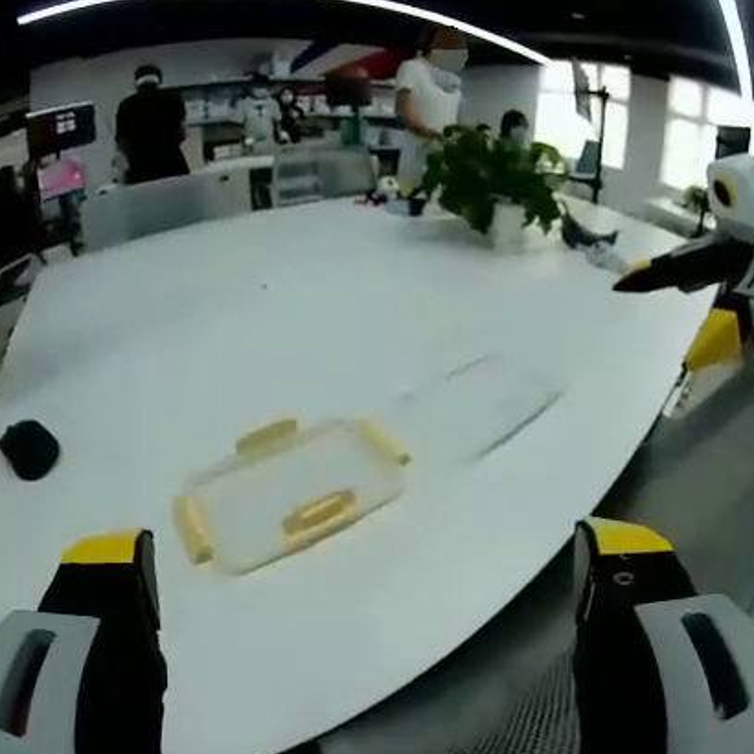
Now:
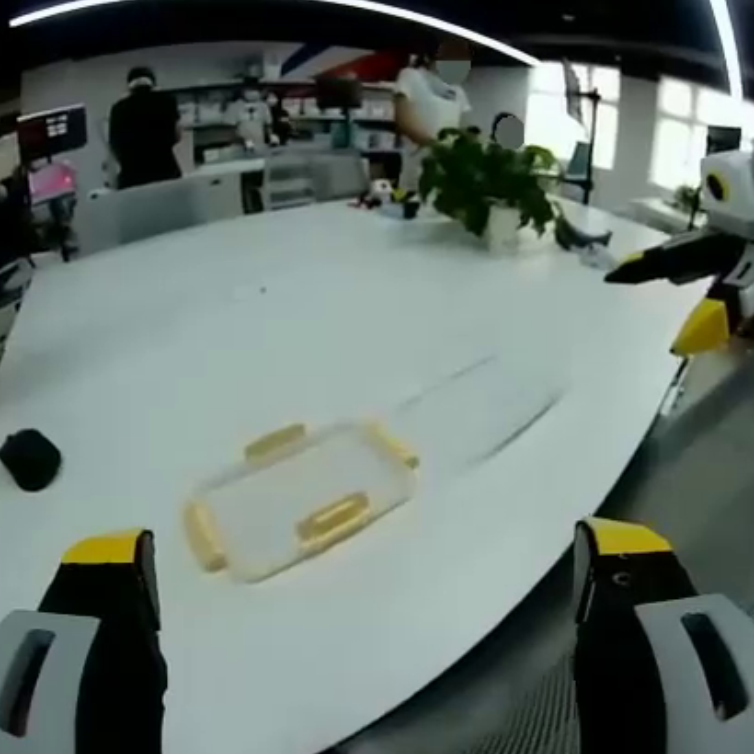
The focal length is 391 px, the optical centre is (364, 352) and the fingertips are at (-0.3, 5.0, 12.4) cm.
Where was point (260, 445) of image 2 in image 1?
[252, 440]
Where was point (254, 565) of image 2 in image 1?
[240, 557]
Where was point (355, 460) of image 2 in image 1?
[344, 457]
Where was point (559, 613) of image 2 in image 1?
[556, 611]
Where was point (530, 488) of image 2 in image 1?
[524, 486]
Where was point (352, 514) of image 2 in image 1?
[338, 509]
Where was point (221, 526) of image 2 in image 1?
[210, 519]
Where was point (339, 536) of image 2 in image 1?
[326, 531]
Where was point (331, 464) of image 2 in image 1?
[321, 460]
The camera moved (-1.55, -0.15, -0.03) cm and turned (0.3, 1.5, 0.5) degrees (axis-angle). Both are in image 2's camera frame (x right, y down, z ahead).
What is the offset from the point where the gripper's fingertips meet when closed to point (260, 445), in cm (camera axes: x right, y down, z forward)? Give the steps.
In image 1: (252, 440)
Lens distortion: small
With the camera's turn undone = (252, 440) rotated by (-0.3, -1.5, -0.5) degrees = (241, 444)
Disparity in x = 241 - 260 = -19 px
Pixels from centre = 241 - 364 = -123 px
Depth = (focal length * move right - pixels from centre * move ahead) / disparity = (391 * (-1.55) - (-123) * (-0.03)) / (-19) = (-606.05 - 3.69) / (-19) = -609.74 / (-19) = 32.1 cm
Right of the camera ≈ -9.0 cm
Down from the camera ≈ 8.1 cm
From the fingertips = (right, down, depth) - fingertips = (-9.0, 8.1, 32.1) - (-0.3, 5.0, 12.4) = (-8.7, 3.1, 19.7) cm
Between the fingers? no
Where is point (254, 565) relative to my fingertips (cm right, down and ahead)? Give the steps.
In image 1: (240, 557)
Lens distortion: too large to triangulate
Depth by eye ≈ 25.2 cm
Right of the camera ≈ -8.2 cm
Down from the camera ≈ 15.9 cm
From the fingertips = (right, down, depth) - fingertips = (-8.2, 15.9, 25.2) - (-0.3, 5.0, 12.4) = (-7.9, 10.9, 12.8) cm
Between the fingers? no
